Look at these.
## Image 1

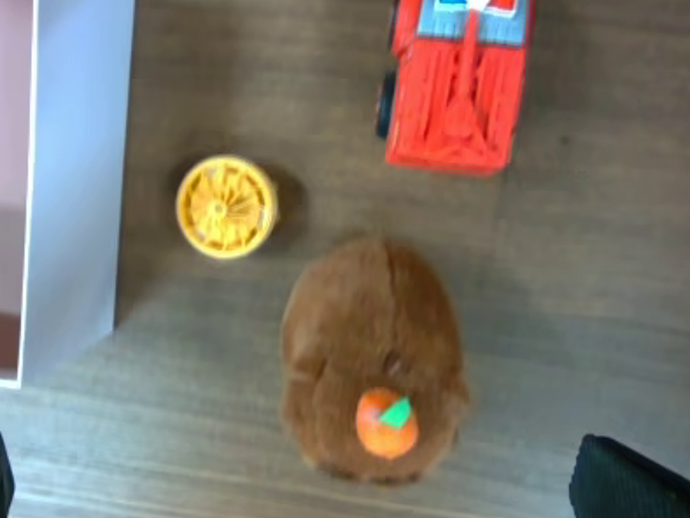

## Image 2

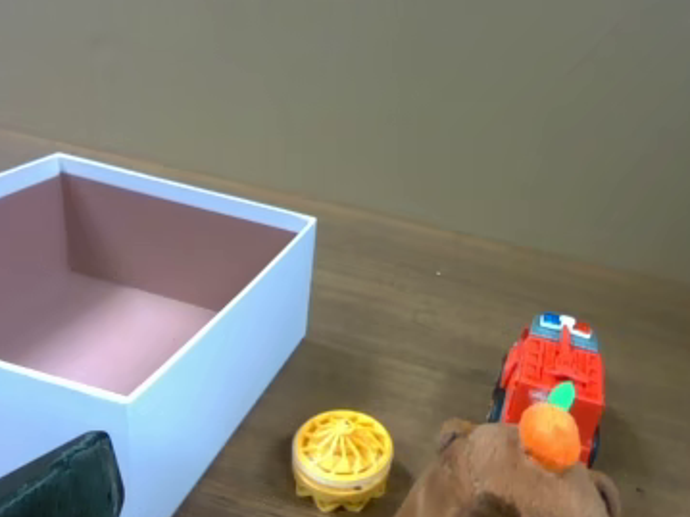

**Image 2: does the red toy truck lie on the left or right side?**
right

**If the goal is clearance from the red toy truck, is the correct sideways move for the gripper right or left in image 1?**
left

